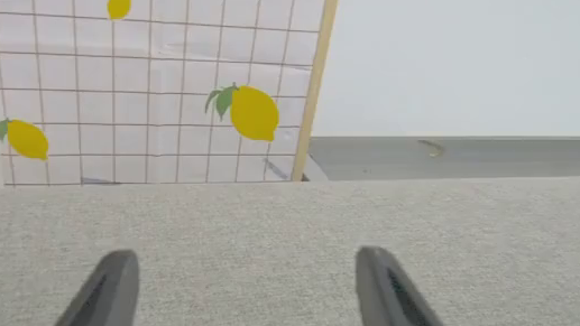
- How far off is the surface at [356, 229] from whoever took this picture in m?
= 0.312
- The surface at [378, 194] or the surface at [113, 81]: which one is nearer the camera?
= surface at [378, 194]
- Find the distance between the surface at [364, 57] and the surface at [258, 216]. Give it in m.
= 0.819
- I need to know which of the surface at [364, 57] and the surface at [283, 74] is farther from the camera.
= surface at [364, 57]
